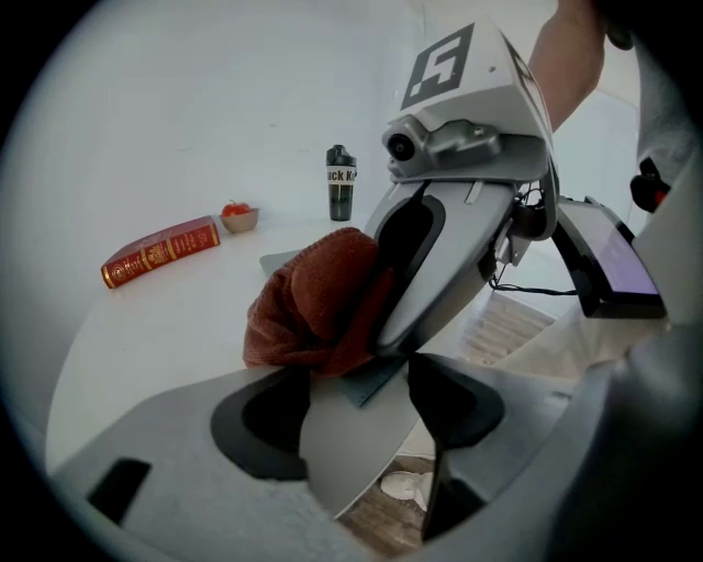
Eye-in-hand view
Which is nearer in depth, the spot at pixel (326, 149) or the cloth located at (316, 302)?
Comparing the spot at pixel (326, 149) with the cloth located at (316, 302), the nearer to the camera is the cloth located at (316, 302).
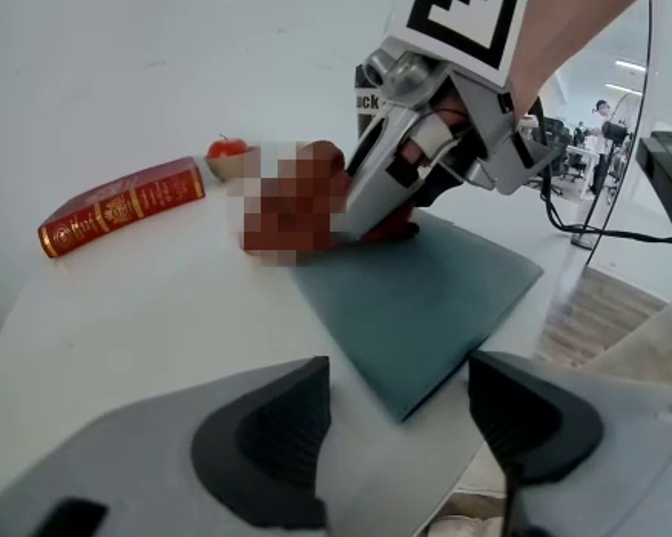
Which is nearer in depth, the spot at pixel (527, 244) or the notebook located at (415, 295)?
Comparing the spot at pixel (527, 244) with the notebook located at (415, 295), the nearer to the camera is the notebook located at (415, 295).
